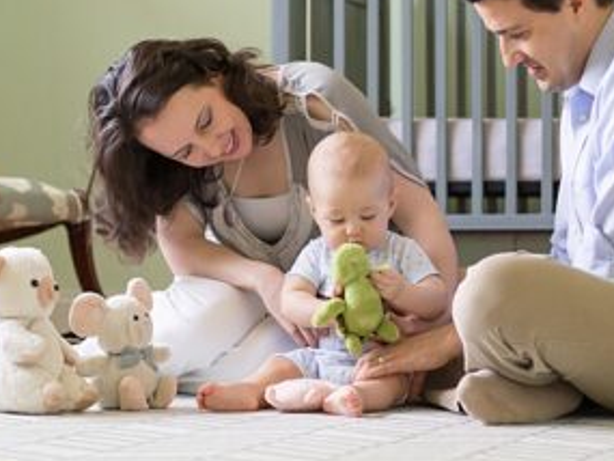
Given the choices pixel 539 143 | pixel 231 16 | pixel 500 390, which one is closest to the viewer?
pixel 500 390

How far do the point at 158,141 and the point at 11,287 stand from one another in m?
0.29

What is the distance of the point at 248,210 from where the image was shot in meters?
3.11

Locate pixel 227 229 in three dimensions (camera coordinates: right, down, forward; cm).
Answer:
(-12, 0, 312)

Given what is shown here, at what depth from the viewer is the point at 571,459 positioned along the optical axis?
6.94ft

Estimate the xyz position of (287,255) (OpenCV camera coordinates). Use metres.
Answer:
(-0.03, 0.04, 3.11)

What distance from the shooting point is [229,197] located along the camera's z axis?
3.11 m

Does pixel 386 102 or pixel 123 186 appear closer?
pixel 123 186

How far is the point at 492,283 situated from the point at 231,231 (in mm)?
728

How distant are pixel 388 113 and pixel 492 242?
0.42 m

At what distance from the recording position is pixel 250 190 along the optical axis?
10.2ft

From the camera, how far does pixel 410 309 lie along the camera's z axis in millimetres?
2808

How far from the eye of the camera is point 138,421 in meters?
2.68

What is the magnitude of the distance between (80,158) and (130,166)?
8.32ft

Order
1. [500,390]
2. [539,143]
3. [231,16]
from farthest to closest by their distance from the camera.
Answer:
[231,16] → [539,143] → [500,390]

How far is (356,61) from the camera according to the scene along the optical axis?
5.09 metres

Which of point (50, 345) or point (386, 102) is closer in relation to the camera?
point (50, 345)

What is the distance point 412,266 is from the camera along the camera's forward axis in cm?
288

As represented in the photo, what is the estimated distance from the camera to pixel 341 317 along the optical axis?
9.06 ft

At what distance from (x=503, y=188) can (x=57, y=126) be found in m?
1.39

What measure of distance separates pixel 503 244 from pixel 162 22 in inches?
43.0

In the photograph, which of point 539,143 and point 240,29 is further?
point 240,29

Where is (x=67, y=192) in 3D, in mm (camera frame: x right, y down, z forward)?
(-493, -78, 4299)
